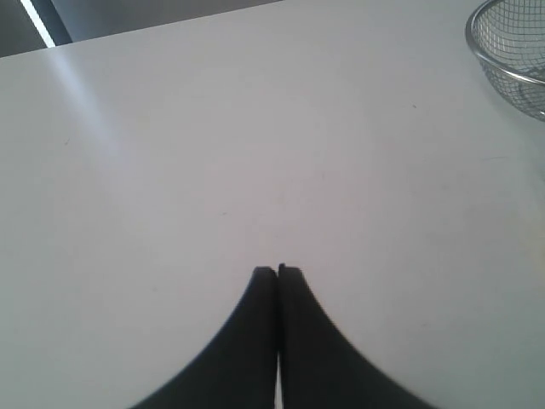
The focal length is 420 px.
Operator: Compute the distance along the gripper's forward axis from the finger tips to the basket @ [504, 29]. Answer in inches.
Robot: About 12.6 in.
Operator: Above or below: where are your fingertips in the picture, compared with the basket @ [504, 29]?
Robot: Below.
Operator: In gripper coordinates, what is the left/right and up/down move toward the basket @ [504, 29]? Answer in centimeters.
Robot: Right 21.5 cm, then up 6.9 cm.
